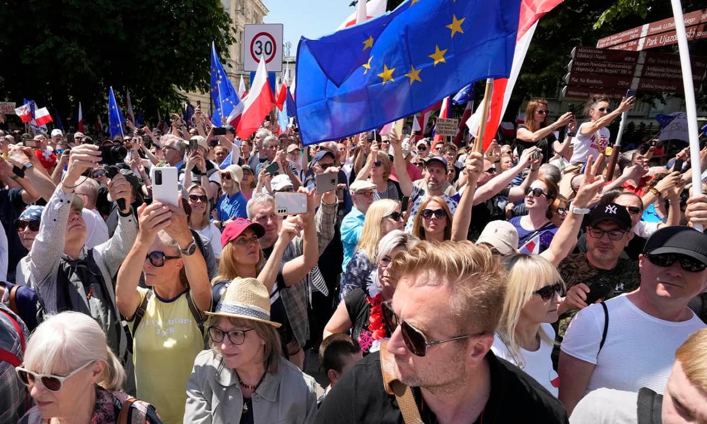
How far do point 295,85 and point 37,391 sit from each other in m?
2.84

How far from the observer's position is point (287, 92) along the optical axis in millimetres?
11656

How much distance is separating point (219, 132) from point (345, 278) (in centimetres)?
548

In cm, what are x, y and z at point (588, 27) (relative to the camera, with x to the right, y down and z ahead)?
(805, -630, 1711)

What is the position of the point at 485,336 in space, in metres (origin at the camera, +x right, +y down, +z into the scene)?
(0.38, 0.35, 1.42)

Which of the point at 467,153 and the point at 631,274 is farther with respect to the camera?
the point at 467,153

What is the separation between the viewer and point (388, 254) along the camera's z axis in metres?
3.00

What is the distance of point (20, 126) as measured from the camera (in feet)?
75.1

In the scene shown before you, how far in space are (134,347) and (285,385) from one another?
3.16 feet

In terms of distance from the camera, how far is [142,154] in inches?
411

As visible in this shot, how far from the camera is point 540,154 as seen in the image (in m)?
5.21

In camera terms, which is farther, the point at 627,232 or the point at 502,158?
the point at 502,158

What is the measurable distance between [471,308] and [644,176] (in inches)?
206

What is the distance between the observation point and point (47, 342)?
1955mm

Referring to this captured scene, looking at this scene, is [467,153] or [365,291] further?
[467,153]

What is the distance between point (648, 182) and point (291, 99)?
24.5 feet

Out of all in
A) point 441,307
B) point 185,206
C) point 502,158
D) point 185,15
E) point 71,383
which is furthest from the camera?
point 185,15

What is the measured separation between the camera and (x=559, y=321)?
2725 millimetres

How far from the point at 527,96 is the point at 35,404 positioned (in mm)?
19784

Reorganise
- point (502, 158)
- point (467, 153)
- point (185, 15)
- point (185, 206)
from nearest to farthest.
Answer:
point (185, 206), point (502, 158), point (467, 153), point (185, 15)

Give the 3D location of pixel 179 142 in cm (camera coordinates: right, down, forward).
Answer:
(-258, -103, 743)

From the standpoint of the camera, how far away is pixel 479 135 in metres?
3.26

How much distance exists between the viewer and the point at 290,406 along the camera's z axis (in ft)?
7.80
